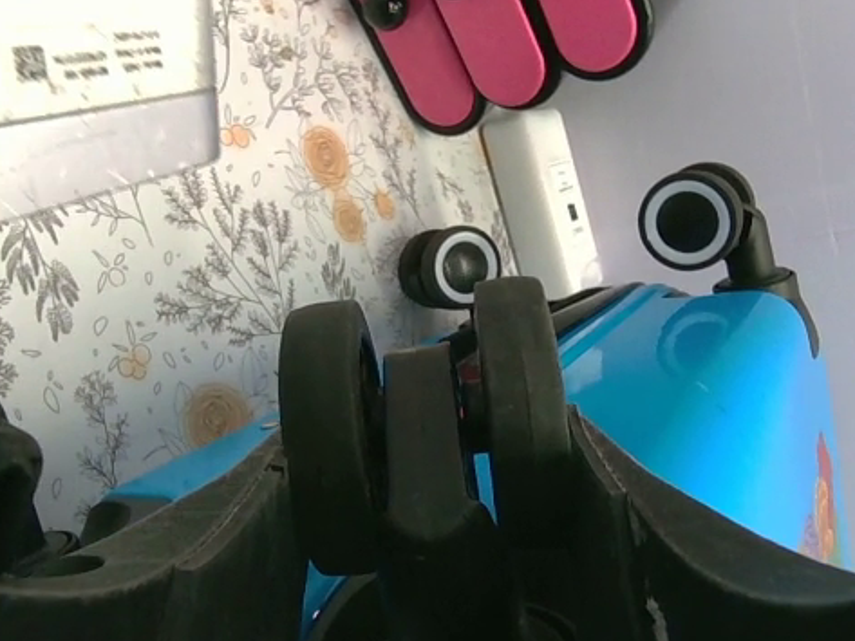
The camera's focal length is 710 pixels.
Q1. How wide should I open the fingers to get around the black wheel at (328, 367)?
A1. around 0.7 inches

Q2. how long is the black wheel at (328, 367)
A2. around 1.8 inches

